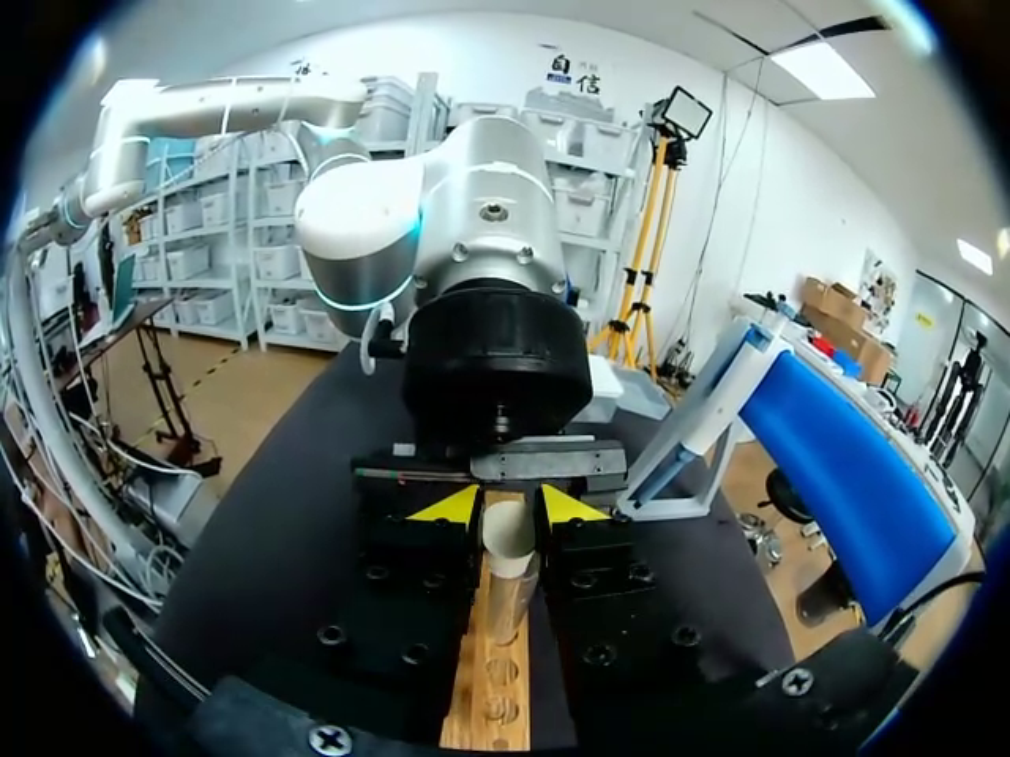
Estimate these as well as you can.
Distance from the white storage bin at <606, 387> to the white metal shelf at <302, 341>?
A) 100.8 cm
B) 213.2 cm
B

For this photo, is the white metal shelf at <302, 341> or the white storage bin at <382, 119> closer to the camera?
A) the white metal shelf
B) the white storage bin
B

